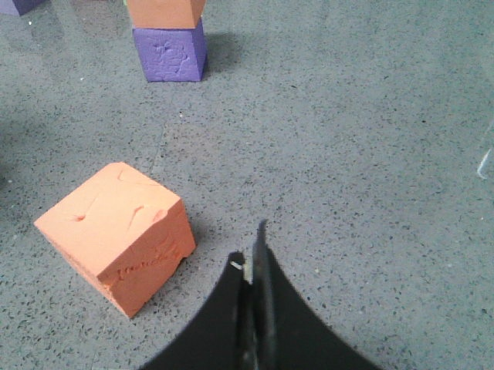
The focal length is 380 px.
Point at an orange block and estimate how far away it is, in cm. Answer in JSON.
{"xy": [148, 13], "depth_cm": 35.3}
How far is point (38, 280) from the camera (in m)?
0.264
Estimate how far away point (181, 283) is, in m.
0.254
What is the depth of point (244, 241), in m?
0.273
